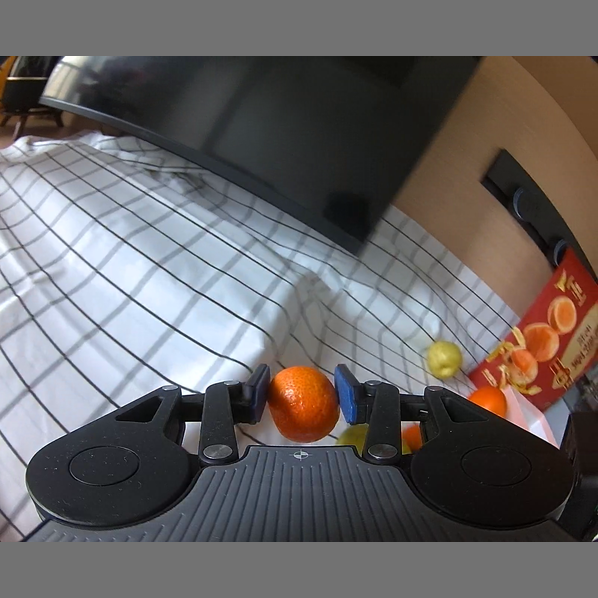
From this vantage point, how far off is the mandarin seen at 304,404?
4.7 in.
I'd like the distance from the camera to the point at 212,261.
10.4 in.
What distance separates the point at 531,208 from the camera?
13.6 in.
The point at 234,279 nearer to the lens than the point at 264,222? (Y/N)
Y.
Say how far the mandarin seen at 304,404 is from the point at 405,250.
16.5 in.
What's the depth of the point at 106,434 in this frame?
2.2 in.
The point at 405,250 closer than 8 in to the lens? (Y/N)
N.
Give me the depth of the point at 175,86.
11.0 in.
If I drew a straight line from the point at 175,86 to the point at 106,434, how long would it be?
17.0 in.
